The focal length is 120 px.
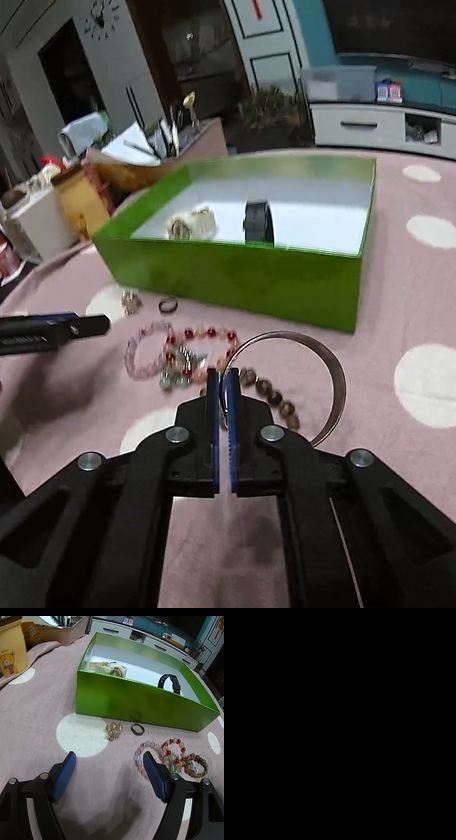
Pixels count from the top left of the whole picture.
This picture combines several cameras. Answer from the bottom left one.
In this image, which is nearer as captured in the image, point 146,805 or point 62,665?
point 146,805

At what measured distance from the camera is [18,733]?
0.404 ft

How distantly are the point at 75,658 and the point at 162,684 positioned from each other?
0.218m

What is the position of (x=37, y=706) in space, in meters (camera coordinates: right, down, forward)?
(-0.115, -0.032, 0.153)

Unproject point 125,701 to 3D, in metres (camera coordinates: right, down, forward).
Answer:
(0.017, -0.033, 0.146)

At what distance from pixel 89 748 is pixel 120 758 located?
0.041m

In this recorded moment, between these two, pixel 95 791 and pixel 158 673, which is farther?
pixel 158 673

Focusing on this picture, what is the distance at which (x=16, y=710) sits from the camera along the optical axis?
13.8 centimetres

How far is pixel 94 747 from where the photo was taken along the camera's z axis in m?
0.148

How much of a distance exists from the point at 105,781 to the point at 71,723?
0.290ft

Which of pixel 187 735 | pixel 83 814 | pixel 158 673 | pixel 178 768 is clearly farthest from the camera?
pixel 158 673

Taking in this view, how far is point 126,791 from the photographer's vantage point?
0.127 meters

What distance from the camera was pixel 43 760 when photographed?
0.120m

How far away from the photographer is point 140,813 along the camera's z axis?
0.115 meters

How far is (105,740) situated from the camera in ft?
0.515

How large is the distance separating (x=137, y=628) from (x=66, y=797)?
77.38 inches

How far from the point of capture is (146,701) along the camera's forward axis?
146 millimetres
